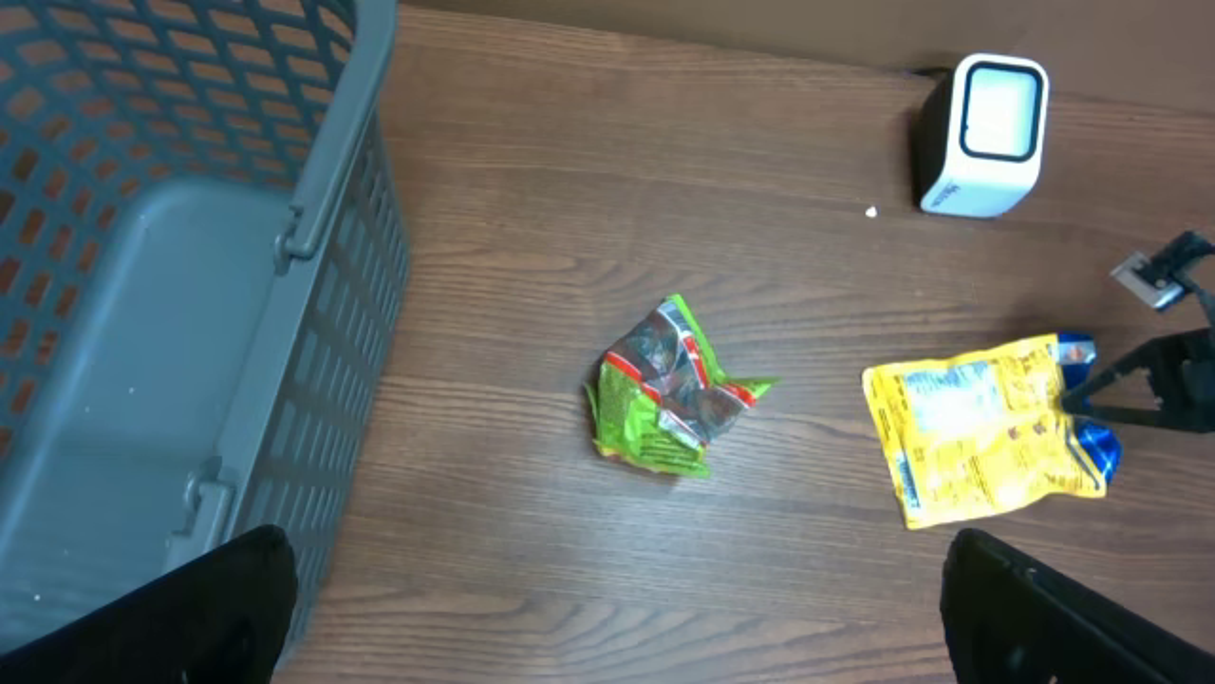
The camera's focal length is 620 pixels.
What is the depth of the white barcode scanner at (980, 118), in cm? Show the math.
True span ~ 14.1 cm
Edges: (970, 215), (987, 54)
Span in the image = sqrt((987 - 970)**2 + (215 - 54)**2) = 162 px
Distance from the camera = focal length * true span / span in the image = 620 * 14.1 / 162 = 54.0 cm
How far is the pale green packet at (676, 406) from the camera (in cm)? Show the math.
True span ~ 10.7 cm
Edges: (610, 348), (712, 438)
Span in the image = sqrt((712 - 610)**2 + (438 - 348)**2) = 136 px
Distance from the camera = focal length * true span / span in the image = 620 * 10.7 / 136 = 48.8 cm
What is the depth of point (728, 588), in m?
0.487
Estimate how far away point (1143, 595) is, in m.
0.512
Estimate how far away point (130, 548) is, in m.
0.456
